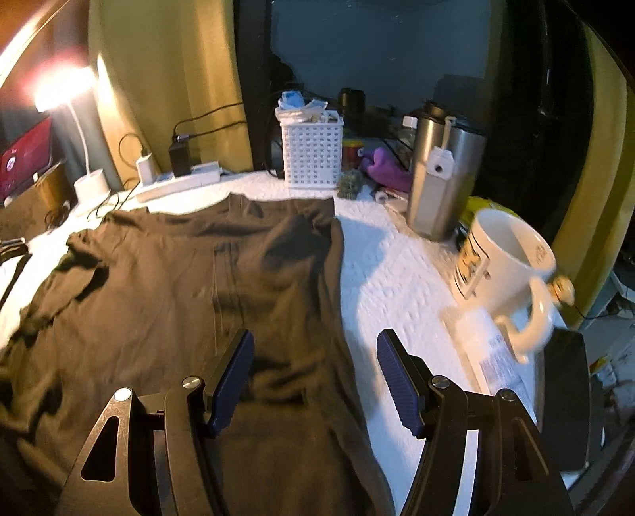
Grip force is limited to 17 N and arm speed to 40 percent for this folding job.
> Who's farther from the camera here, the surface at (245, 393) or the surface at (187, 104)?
The surface at (187, 104)
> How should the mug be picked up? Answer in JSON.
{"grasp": "hold the handle or rim gently", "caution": "keep it upright in case it holds liquid"}
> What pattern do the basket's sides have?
The basket's sides have a grid of small holes.
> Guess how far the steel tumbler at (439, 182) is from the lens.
~22.2 cm
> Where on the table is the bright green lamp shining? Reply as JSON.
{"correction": "the lamp is not green; it has a white base and glows warm white", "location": "at the left, toward the back"}
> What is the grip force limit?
The grip force limit is 17 N.
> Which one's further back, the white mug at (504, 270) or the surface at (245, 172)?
The surface at (245, 172)
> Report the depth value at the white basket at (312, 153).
~35.0 cm
